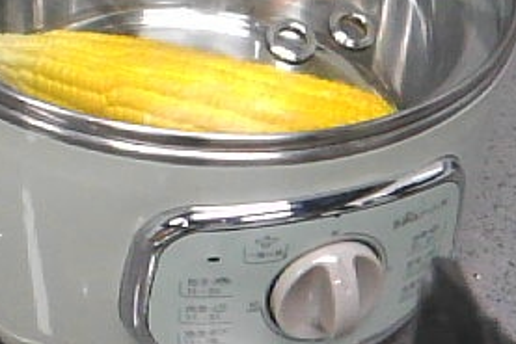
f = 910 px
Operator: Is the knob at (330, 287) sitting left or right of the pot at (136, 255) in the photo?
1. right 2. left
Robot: 1
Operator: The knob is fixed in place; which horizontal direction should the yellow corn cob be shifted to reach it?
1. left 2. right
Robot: 2
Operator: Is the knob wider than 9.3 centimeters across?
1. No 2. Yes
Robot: 1
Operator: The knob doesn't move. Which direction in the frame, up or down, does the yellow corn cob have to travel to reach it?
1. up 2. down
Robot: 2
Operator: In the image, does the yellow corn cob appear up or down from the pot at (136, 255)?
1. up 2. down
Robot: 1
